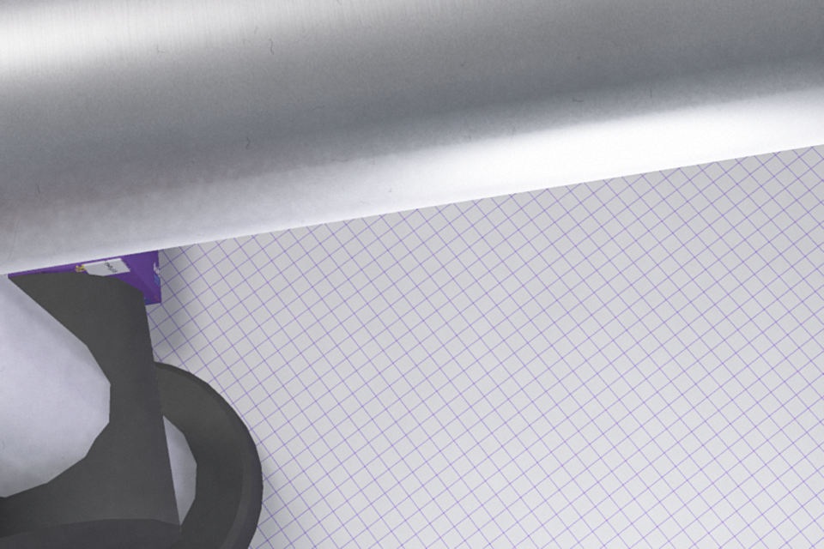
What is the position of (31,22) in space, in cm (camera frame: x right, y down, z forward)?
(-9.7, -6.4, 37.9)

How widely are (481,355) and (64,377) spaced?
0.29 m

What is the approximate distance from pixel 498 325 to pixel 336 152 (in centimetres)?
44.8

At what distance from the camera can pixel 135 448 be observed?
0.64m

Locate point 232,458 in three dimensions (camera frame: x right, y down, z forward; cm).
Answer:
(-9.4, 9.6, 77.9)

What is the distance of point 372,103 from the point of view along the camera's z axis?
380 millimetres

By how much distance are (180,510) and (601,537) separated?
218 millimetres

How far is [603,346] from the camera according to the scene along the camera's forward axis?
2.666ft

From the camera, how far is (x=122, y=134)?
14.79 inches

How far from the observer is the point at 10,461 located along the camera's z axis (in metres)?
0.58

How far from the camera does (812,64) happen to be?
1.279ft

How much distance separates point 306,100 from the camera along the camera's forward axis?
1.240 feet

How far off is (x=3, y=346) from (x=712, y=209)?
1.436 feet

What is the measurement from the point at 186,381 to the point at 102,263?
0.08m

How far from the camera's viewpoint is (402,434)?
809 millimetres

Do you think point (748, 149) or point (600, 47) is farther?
point (748, 149)

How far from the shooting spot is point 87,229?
0.39m

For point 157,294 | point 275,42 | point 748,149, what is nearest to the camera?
point 275,42

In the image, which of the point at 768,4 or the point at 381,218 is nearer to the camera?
the point at 768,4

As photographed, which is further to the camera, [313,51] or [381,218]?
[381,218]

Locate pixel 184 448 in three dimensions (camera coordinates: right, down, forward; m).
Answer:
(-0.117, 0.089, 0.766)

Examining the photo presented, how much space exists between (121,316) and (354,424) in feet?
0.61

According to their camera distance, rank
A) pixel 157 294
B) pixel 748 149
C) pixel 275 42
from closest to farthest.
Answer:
1. pixel 275 42
2. pixel 748 149
3. pixel 157 294
